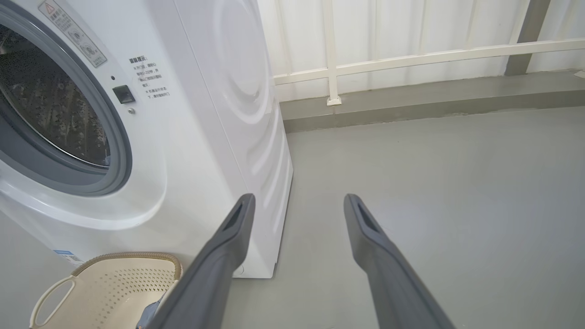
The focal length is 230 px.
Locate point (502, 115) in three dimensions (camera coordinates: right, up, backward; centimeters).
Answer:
(88.4, 20.8, -90.8)

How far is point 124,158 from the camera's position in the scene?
0.354m

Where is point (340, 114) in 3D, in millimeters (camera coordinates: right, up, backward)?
(223, 237, -1046)

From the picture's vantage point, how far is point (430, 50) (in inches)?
38.86

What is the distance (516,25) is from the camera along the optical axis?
879 millimetres

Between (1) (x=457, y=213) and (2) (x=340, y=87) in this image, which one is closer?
(1) (x=457, y=213)

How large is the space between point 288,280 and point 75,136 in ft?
2.004

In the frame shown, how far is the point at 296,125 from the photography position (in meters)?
1.097

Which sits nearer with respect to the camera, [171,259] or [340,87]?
[171,259]

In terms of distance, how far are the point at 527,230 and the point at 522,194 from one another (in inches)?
5.22

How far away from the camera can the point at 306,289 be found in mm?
472

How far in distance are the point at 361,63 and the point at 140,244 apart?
3.405 feet

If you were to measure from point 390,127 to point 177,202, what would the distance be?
3.016 ft

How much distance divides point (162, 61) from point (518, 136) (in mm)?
1093

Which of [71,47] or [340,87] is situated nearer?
[71,47]

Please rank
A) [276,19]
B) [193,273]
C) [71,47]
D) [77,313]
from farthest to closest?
[276,19] → [77,313] → [71,47] → [193,273]

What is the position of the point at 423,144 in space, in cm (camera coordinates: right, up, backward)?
(50.0, 7.8, -84.6)

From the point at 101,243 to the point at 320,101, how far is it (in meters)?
1.017

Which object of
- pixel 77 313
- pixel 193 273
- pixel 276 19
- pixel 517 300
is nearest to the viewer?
pixel 193 273

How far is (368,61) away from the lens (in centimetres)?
100.3

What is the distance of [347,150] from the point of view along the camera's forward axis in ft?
3.002

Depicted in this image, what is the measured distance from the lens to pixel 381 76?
112.6cm

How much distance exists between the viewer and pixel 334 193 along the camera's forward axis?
71.0 centimetres
